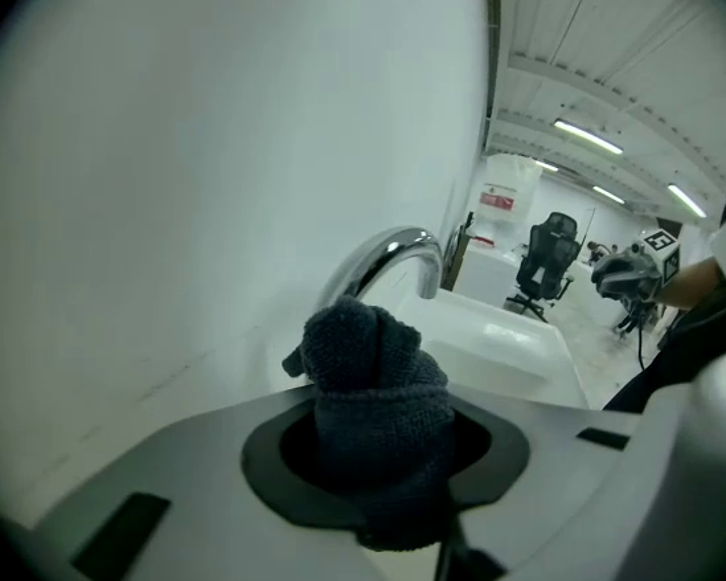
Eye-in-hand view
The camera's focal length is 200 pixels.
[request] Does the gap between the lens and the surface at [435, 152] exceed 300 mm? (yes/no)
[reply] yes
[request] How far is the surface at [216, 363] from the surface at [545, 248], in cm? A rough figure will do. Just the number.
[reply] 225
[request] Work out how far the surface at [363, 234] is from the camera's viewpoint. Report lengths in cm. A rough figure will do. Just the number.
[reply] 28
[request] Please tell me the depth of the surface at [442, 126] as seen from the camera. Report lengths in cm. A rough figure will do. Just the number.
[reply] 45
